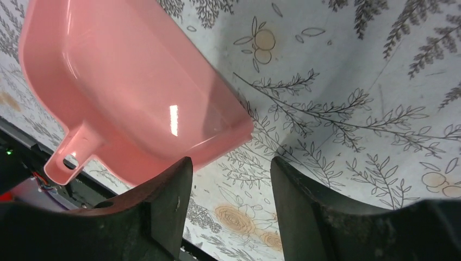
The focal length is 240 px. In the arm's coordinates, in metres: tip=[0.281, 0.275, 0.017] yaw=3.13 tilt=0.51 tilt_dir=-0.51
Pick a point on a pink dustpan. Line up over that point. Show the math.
Pink dustpan: pixel (144, 106)
Going straight down, the gripper lands at: (240, 148)
Offset right in the image ≈ -0.078 m
Offset up in the image ≈ 0.015 m
Image right, in the arm's axes = (cos(yaw), sin(yaw)) = (cos(3.13), sin(3.13)) = (-1.000, 0.012)
Image up, in the arm's axes = (-sin(yaw), cos(yaw)) = (-0.012, -1.000)
Move = offset right × image right + offset up × image up = -0.078 × (-1.000, 0.012) + 0.015 × (-0.012, -1.000) = (0.078, -0.016) m
New position = tip + move = (0.281, 0.275) + (0.078, -0.016) = (0.359, 0.259) m
Distance to move = √(0.078² + (-0.016)²) = 0.080 m
Lined up before the move (within 0.02 m)? 0.080 ≥ 0.02, so no
